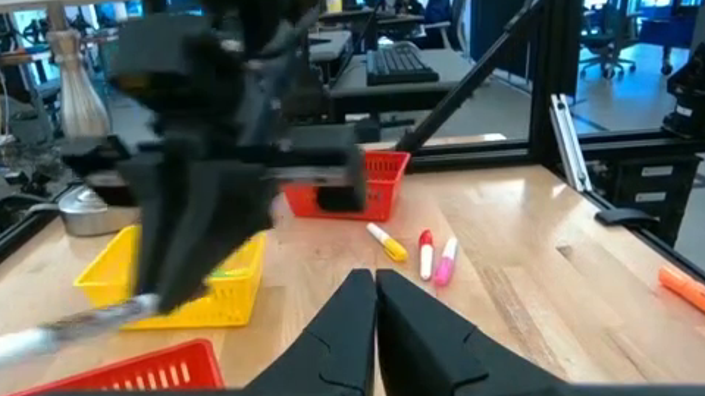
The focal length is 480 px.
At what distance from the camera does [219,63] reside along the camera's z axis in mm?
241

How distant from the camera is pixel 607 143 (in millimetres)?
763

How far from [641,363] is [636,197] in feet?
1.580

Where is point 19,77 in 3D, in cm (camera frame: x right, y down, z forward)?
(-255.7, -93.3, 347.7)

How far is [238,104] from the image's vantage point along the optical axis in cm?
25.6

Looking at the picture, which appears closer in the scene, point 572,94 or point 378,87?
point 572,94

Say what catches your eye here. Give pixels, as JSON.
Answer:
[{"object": "pale marker", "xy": [40, 336]}]

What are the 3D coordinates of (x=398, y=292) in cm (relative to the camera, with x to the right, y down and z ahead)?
(0.9, 1.8, 9.1)

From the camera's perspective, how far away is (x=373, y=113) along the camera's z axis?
3.513 ft

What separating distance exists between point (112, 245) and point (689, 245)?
2.353 m

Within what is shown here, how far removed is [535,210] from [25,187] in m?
2.527

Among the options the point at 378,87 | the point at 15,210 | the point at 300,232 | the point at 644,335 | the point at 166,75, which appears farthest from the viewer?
the point at 378,87

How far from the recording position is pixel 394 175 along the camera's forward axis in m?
0.641

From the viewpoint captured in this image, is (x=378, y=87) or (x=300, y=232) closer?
(x=300, y=232)

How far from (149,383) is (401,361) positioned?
279 millimetres

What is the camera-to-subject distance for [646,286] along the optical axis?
0.445 m

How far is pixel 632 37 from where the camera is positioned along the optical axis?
426.7 centimetres

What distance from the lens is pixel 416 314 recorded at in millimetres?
80
